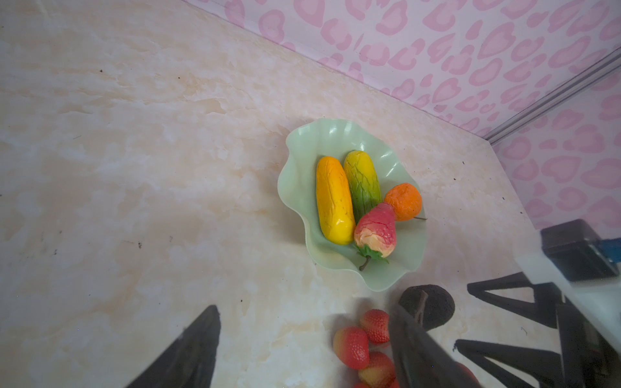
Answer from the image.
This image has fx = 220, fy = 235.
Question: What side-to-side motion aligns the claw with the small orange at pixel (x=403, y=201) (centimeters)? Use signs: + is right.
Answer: 14.0

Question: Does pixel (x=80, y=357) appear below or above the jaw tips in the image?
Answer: below

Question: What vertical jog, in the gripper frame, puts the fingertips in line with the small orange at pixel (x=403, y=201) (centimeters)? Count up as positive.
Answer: -5.5

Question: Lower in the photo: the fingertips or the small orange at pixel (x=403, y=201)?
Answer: the fingertips

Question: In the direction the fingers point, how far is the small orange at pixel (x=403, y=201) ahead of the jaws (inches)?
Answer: 7.8

